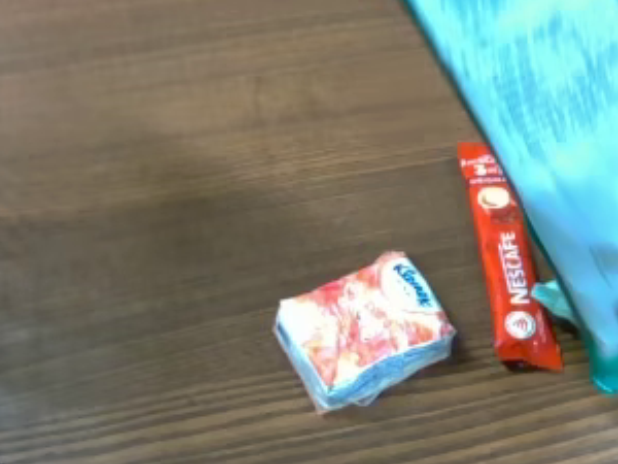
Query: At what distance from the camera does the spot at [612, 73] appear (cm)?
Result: 18.6
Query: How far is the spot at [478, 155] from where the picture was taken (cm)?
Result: 39.3
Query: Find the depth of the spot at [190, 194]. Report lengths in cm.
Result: 39.1
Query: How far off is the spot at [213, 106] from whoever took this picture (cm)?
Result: 43.9
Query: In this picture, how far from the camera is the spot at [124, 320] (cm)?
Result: 33.9
